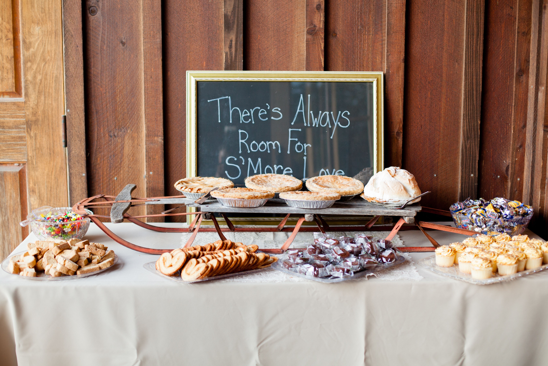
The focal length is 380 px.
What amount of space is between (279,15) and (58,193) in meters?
1.84

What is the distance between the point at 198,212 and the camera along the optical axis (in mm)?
1900

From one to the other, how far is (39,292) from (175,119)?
1311 mm

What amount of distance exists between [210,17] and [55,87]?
1.07m

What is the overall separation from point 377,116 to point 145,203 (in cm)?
149

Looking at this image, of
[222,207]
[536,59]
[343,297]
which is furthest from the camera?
[536,59]

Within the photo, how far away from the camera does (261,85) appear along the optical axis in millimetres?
2380

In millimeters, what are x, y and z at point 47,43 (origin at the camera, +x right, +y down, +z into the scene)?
(-1416, -870, 2366)

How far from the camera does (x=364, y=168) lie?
2397 mm

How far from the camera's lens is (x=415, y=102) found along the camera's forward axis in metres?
2.46

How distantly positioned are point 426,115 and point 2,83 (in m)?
2.73

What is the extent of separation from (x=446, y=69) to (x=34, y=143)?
8.85 ft

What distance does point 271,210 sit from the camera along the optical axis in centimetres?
186

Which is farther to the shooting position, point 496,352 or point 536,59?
point 536,59

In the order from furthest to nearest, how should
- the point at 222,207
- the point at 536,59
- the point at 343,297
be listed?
the point at 536,59 > the point at 222,207 > the point at 343,297

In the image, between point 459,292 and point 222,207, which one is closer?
point 459,292

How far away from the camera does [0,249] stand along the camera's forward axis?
252cm

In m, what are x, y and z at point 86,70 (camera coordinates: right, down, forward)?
(-1.19, -0.71, 2.40)

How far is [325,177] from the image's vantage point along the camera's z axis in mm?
2241

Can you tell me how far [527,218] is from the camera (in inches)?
78.4

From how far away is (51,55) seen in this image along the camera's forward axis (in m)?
2.37

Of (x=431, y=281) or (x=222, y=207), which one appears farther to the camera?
(x=222, y=207)

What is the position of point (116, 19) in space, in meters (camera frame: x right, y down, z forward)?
(-1.00, -1.03, 2.38)
